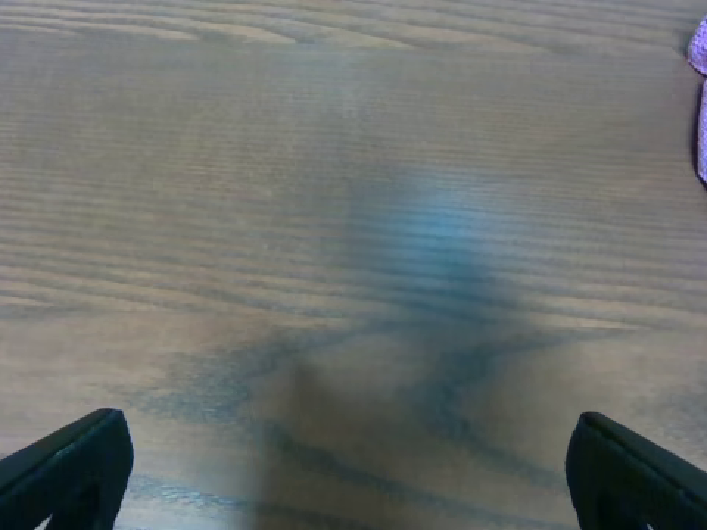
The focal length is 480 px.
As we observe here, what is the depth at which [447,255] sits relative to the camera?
228 millimetres

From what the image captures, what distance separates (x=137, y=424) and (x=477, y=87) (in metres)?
0.248

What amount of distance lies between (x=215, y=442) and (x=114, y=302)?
80 millimetres

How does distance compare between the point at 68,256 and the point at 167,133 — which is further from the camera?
the point at 167,133

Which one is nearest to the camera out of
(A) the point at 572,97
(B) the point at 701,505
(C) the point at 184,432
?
(B) the point at 701,505

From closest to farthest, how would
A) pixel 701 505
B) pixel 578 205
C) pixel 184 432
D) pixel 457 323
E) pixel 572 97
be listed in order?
pixel 701 505 → pixel 184 432 → pixel 457 323 → pixel 578 205 → pixel 572 97

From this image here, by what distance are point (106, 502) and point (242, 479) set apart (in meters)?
0.103

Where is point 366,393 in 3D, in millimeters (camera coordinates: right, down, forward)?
(5, 53, 198)

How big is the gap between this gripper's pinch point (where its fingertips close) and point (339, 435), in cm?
10.1

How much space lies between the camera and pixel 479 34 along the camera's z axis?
30.0 cm

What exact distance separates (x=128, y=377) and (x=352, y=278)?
0.105 meters

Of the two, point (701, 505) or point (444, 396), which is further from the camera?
point (444, 396)

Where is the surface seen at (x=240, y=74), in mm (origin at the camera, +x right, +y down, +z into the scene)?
(-66, -112, 279)

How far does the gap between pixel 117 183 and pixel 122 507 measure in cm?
15.2

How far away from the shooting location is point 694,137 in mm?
267

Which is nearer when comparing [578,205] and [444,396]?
[444,396]

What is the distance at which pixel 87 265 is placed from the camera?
221mm

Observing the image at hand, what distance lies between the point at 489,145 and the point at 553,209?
0.161 ft

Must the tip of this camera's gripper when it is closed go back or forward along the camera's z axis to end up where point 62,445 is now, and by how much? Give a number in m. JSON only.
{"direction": "back", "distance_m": 0.020}

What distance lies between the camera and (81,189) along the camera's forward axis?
24.0cm

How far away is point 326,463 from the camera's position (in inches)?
7.30

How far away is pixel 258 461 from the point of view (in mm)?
185

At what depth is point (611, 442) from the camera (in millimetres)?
81

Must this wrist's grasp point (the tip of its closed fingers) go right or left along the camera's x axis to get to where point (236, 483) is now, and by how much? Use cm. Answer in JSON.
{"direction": "left", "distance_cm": 4.2}

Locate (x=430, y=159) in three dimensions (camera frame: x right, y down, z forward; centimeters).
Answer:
(4.1, -5.6, 25.4)

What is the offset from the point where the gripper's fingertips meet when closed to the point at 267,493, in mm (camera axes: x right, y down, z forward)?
(-30, 53, 85)

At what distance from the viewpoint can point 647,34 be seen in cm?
30.5
